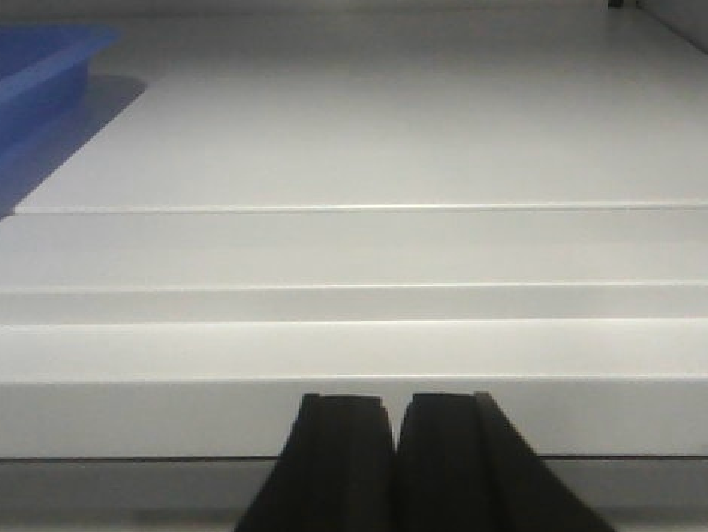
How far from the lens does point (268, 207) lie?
0.799 feet

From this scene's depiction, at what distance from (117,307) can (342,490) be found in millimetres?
139

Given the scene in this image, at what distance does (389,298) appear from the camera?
0.665 feet

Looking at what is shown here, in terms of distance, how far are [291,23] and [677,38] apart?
259mm

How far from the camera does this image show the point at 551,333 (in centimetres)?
19.4

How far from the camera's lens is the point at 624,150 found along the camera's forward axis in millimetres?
285

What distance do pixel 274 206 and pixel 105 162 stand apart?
0.083 meters

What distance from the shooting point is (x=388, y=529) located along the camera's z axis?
8.0 centimetres

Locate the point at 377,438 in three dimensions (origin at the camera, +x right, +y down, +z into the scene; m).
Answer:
(0.003, 0.023, 0.099)

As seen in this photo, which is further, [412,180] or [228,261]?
[412,180]

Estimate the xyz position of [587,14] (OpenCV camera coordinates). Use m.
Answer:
(0.163, -0.176, 0.509)

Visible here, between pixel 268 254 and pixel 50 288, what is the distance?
60mm

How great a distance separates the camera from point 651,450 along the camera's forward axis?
0.187 meters

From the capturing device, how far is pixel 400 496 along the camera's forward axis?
87 millimetres

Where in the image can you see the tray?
[0,87]

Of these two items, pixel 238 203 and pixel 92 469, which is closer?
pixel 92 469

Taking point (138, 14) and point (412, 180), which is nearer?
point (412, 180)

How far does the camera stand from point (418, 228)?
237 mm
